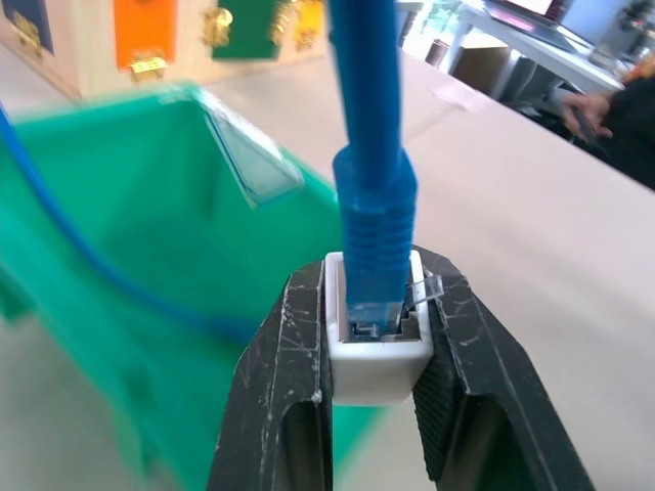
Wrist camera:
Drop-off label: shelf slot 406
Is pixel (571, 459) nearer to the camera than pixel (375, 388), or the other way round?
Pixel (571, 459), by the look of it.
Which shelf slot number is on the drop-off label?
The label says shelf slot 406.
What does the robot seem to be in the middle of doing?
It seems to be handling a network cable, gripping a small white connector block with the cable's plug in it.
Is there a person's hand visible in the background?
Yes, a hand can be seen near the upper right.
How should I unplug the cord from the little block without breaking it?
Press down the clear plastic latch on the plug and pull gently on the plug itself rather than on the cord.
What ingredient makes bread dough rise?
Yeast
how far away is pixel (96, 81) from the white coupler seen at (377, 359)
The distance is about 12.2 inches.
